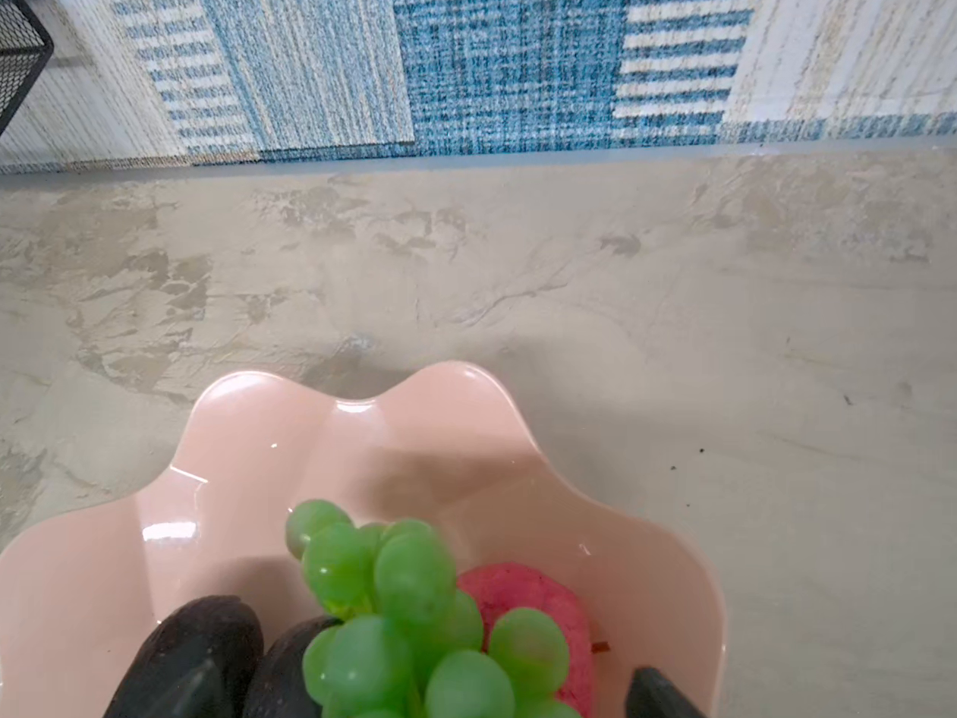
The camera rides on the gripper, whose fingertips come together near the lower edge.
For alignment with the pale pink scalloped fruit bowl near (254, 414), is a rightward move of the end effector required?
No.
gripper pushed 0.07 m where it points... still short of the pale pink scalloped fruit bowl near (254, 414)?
Yes.
